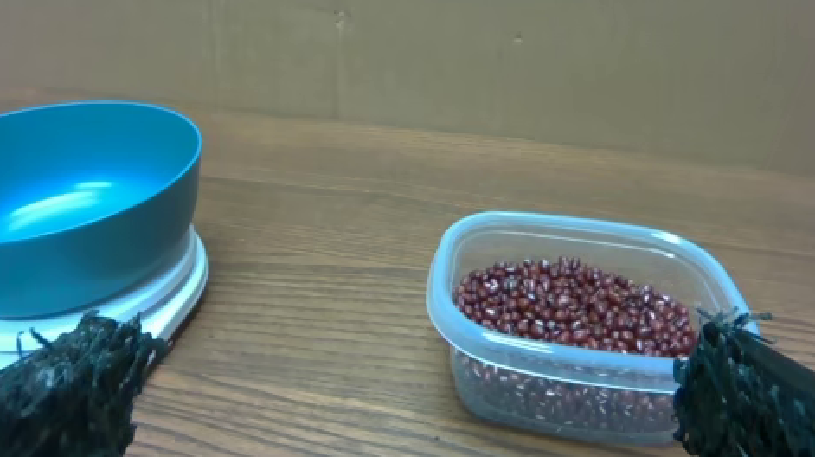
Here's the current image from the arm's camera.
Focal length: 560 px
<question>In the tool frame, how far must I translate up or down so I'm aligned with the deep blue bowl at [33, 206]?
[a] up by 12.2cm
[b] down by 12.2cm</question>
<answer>b</answer>
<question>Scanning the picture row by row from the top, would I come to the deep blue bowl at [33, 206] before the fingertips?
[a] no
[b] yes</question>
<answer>b</answer>
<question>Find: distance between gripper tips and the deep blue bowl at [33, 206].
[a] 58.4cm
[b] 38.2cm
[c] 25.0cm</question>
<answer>b</answer>
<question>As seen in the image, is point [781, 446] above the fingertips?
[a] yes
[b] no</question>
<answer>b</answer>
